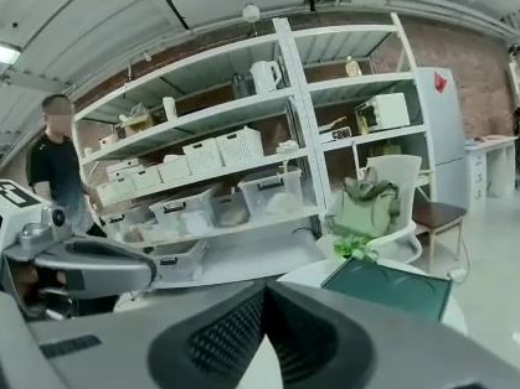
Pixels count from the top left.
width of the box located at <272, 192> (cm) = 37.4
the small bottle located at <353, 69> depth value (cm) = 119.4
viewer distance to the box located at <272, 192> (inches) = 48.7
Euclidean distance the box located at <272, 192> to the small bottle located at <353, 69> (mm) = 1111
